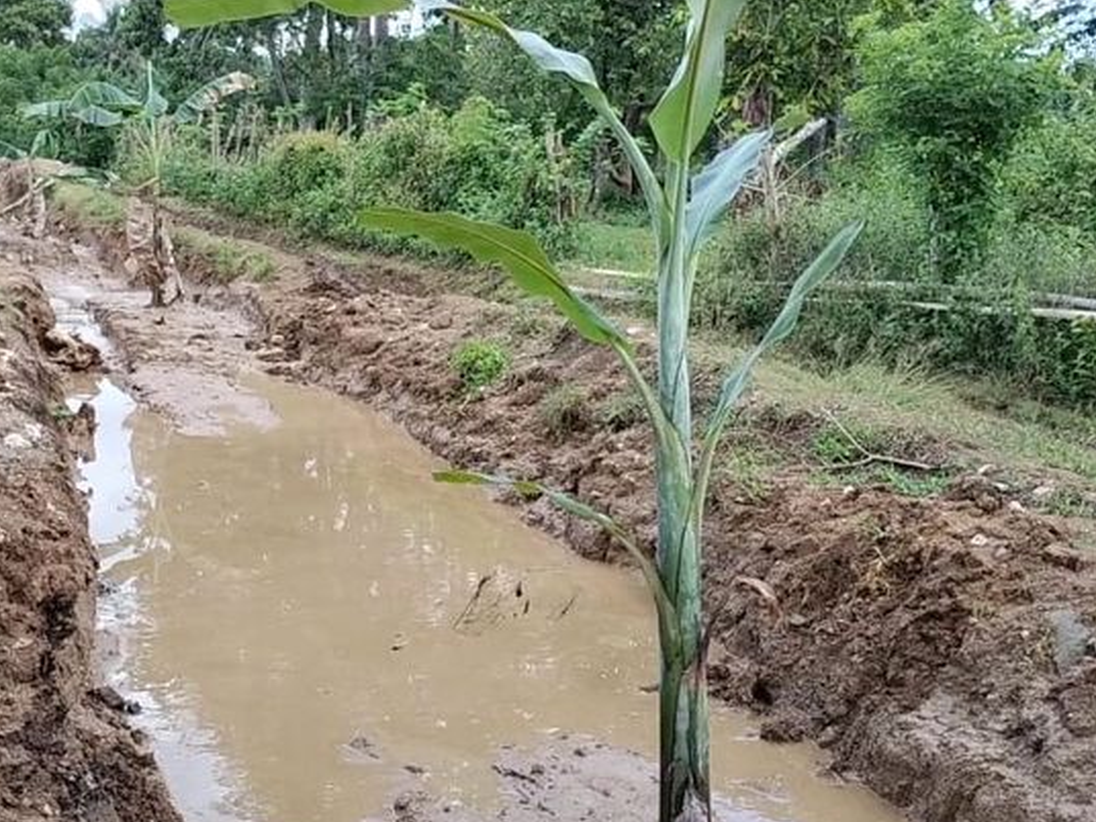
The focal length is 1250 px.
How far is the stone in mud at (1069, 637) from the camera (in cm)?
455.5
